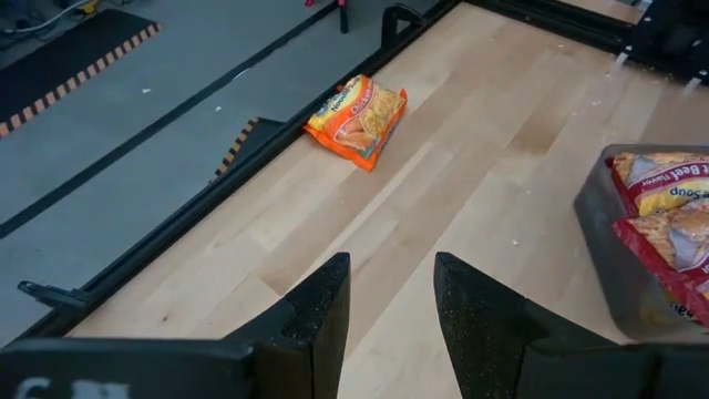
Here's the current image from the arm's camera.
<question>If I'm looking through this camera, how far away is the lone orange packet @ 357,120, in centimetres?</question>
<answer>~48.1 centimetres</answer>
<question>How much further from the camera does the surface at 117,228 appear to be than the surface at 685,279, in centimetres?</question>
<answer>~111.7 centimetres</answer>
<question>distance from the lone orange packet @ 357,120 to the surface at 515,193, in centimetres?</question>
<answer>~22.5 centimetres</answer>
<question>Work out how far the surface at 310,248 is from the surface at 194,70. Answer in centimetres.</question>
<answer>~191.0 centimetres</answer>
<question>How far away does the surface at 604,224 sit from the point where this was shot, in centimetres?</question>
<answer>~38.4 centimetres</answer>
<question>The surface at 194,70 or the surface at 310,248: which one is nearer the camera?</question>
<answer>The surface at 310,248</answer>
<question>Say how far the surface at 604,224 is from the surface at 685,279. Answer in centimetres.</question>
<answer>~10.3 centimetres</answer>
